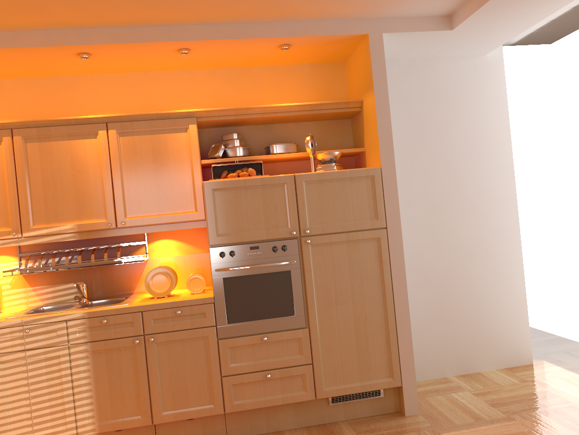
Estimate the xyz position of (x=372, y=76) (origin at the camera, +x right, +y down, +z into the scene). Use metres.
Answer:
(0.56, -0.95, 3.40)

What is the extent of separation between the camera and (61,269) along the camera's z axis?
3.43m

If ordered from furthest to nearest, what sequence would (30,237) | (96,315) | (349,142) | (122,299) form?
(349,142) > (122,299) > (30,237) > (96,315)

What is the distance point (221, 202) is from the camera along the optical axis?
3237mm

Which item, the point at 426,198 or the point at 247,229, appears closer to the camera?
the point at 247,229

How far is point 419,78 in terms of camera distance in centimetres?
408

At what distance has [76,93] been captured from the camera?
3.67m

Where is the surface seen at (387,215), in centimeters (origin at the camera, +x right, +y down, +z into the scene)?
(66, -1, 340)

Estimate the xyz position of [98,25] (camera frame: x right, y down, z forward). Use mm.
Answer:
(-1174, -1177, 3075)

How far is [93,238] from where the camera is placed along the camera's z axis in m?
3.67

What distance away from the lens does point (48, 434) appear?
9.99 ft

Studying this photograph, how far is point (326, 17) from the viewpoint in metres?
3.30

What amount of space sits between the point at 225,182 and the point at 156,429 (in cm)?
165

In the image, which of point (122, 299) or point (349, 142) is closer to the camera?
point (122, 299)

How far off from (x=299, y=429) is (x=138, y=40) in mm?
2733

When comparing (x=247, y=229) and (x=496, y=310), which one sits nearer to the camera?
(x=247, y=229)

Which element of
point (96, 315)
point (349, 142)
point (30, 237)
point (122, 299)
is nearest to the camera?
point (96, 315)

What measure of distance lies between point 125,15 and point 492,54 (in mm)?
2929

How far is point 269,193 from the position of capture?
3.29m

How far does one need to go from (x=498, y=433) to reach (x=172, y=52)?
10.5ft

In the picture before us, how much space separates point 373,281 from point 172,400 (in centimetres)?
151

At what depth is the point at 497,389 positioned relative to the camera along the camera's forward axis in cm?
371

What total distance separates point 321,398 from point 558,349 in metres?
2.53
